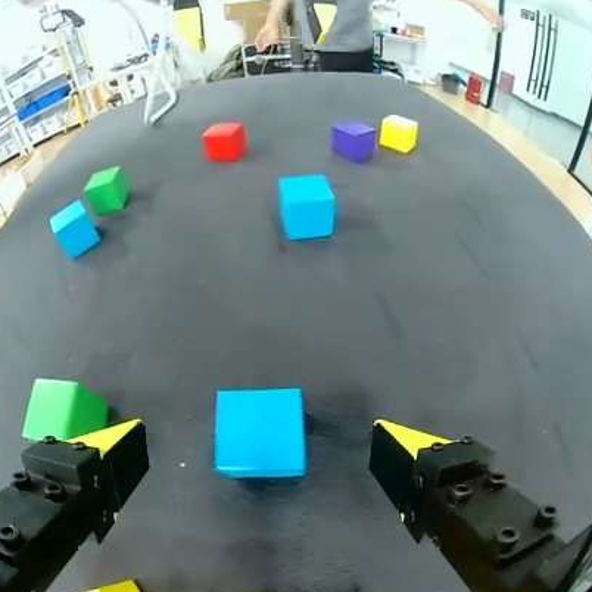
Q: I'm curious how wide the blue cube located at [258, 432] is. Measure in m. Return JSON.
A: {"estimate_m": 0.031}
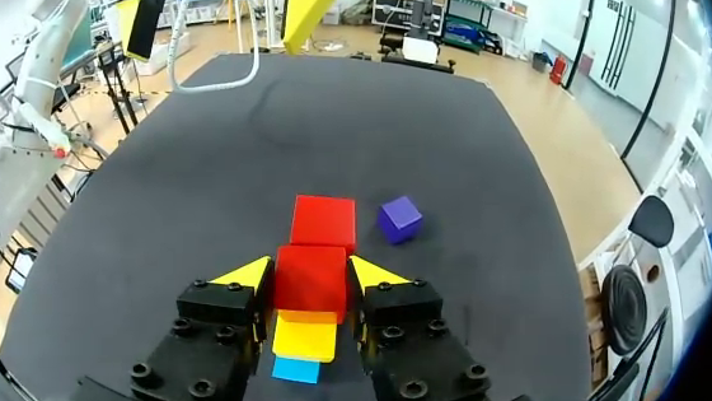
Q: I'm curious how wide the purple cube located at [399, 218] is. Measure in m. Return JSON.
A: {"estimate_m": 0.040}
